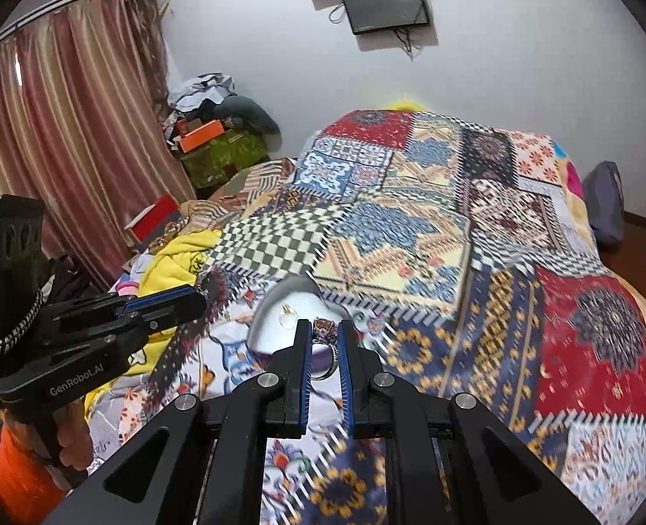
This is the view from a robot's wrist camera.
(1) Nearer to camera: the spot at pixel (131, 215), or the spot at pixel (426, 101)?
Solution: The spot at pixel (426, 101).
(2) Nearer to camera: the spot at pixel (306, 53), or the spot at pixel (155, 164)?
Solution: The spot at pixel (306, 53).
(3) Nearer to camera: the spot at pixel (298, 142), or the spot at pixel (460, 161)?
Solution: The spot at pixel (460, 161).
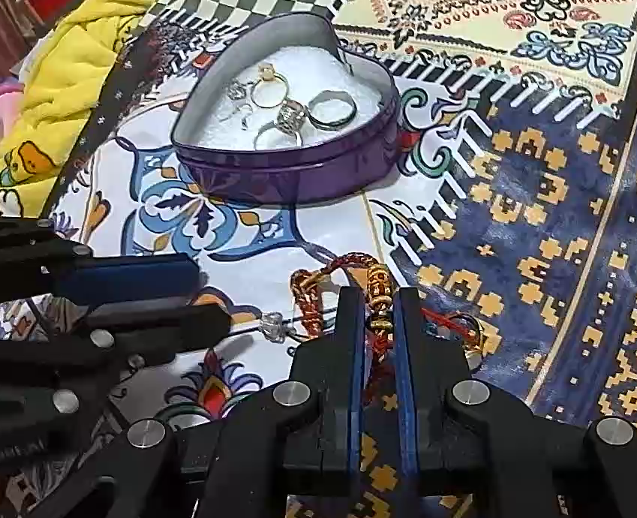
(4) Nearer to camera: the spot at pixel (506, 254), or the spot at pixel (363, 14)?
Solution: The spot at pixel (506, 254).
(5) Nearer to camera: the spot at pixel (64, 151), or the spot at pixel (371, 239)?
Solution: The spot at pixel (371, 239).
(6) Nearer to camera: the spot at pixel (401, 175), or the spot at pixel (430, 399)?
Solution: The spot at pixel (430, 399).
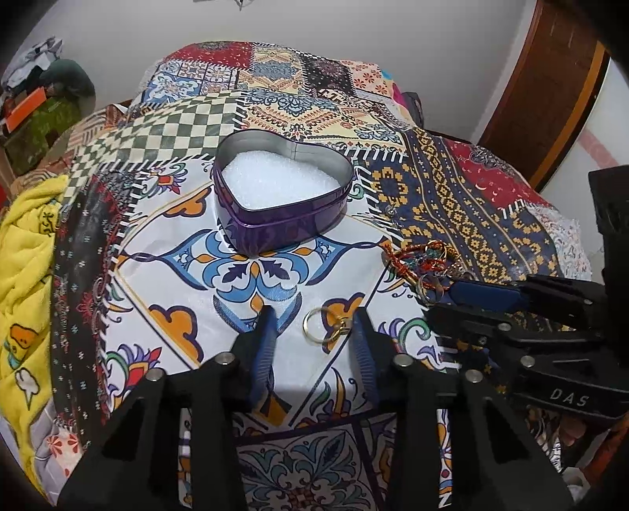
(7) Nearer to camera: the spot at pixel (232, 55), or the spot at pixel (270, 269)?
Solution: The spot at pixel (270, 269).
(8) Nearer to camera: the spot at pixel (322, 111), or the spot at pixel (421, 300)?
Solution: The spot at pixel (421, 300).
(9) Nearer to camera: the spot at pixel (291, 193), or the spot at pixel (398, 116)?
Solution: The spot at pixel (291, 193).
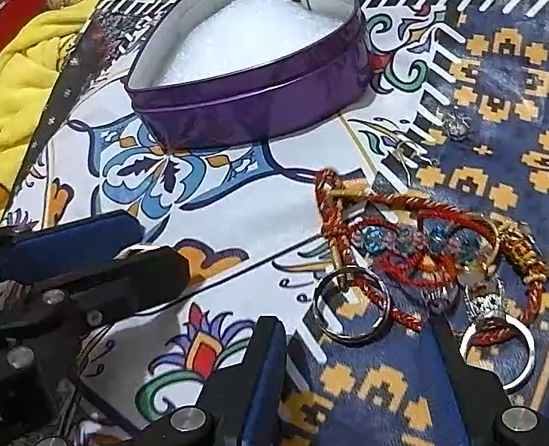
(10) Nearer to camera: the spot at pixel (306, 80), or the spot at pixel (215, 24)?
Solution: The spot at pixel (306, 80).
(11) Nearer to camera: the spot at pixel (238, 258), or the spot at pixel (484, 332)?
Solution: The spot at pixel (484, 332).
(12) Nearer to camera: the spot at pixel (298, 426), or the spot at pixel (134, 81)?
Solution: The spot at pixel (298, 426).
